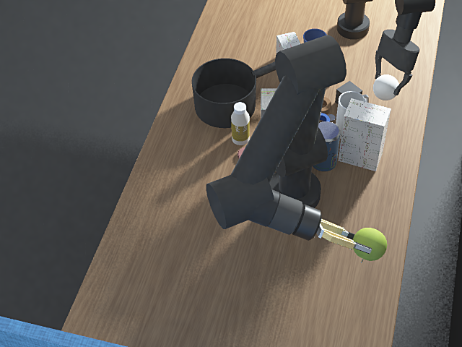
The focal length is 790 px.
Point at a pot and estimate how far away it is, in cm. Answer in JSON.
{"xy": [225, 88], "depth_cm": 216.9}
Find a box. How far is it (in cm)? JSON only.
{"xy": [364, 134], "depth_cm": 189.2}
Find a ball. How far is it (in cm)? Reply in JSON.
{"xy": [385, 87], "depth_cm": 201.0}
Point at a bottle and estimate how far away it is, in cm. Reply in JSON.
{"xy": [240, 124], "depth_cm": 198.2}
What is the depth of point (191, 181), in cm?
197.2
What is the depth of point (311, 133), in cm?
169.6
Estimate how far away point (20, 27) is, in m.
3.373
